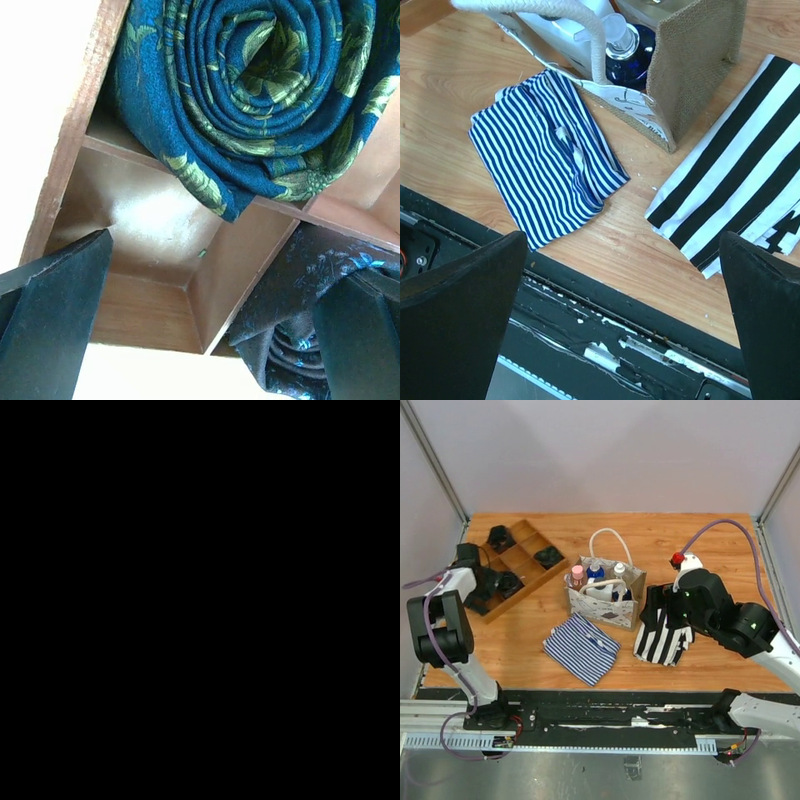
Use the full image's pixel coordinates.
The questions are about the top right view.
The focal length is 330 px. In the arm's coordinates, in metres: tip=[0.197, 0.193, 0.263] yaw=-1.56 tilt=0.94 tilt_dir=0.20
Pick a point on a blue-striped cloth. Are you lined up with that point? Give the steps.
Blue-striped cloth: pixel (548, 159)
Where the gripper would land, going straight down: (678, 223)
Error right in the image: about -0.166 m
Error up in the image: about 0.080 m
Image right, in the arm's axes = (cos(yaw), sin(yaw)) = (cos(-1.56), sin(-1.56)) = (0.011, -1.000)
Image up, in the arm's axes = (-sin(yaw), cos(yaw)) = (1.000, 0.011)
Move = error right * image right + error up * image up = -0.166 * (0.011, -1.000) + 0.080 * (1.000, 0.011) = (0.078, 0.167) m
Target = tip + move = (0.197, 0.193) + (0.078, 0.167) = (0.275, 0.360) m
Distance to move = sqrt(0.078^2 + 0.167^2) = 0.184 m
Lined up (within 0.02 m)? 0.184 >= 0.02, so no
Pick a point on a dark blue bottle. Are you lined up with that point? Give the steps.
Dark blue bottle: pixel (626, 45)
Where the gripper would land, going straight down: (678, 223)
Error right in the image: about -0.021 m
Error up in the image: about 0.135 m
Image right, in the arm's axes = (cos(yaw), sin(yaw)) = (cos(-1.56), sin(-1.56)) = (0.011, -1.000)
Image up, in the arm's axes = (-sin(yaw), cos(yaw)) = (1.000, 0.011)
Move = error right * image right + error up * image up = -0.021 * (0.011, -1.000) + 0.135 * (1.000, 0.011) = (0.135, 0.022) m
Target = tip + move = (0.197, 0.193) + (0.135, 0.022) = (0.332, 0.215) m
Distance to move = sqrt(0.135^2 + 0.022^2) = 0.137 m
Lined up (within 0.02 m)? 0.137 >= 0.02, so no
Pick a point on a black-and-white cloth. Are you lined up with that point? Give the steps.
Black-and-white cloth: pixel (772, 159)
Where the gripper would land, going straight down: (678, 223)
Error right in the image: about 0.101 m
Error up in the image: about 0.071 m
Image right, in the arm's axes = (cos(yaw), sin(yaw)) = (cos(-1.56), sin(-1.56)) = (0.011, -1.000)
Image up, in the arm's axes = (-sin(yaw), cos(yaw)) = (1.000, 0.011)
Move = error right * image right + error up * image up = 0.101 * (0.011, -1.000) + 0.071 * (1.000, 0.011) = (0.072, -0.100) m
Target = tip + move = (0.197, 0.193) + (0.072, -0.100) = (0.269, 0.093) m
Distance to move = sqrt(0.072^2 + (-0.100)^2) = 0.123 m
Lined up (within 0.02 m)? 0.123 >= 0.02, so no
